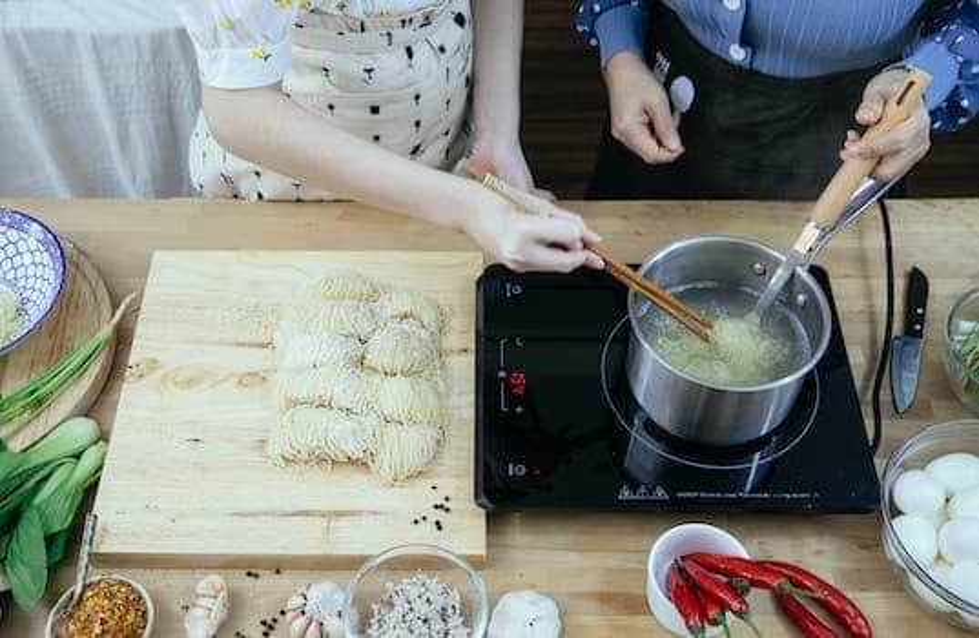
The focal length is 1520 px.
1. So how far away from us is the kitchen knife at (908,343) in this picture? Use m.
1.271
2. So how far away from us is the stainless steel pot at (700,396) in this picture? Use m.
1.140
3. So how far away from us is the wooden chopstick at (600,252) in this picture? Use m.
1.159
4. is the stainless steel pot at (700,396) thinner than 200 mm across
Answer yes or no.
yes
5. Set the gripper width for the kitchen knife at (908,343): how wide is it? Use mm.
24
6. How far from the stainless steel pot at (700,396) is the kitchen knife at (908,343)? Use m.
0.235
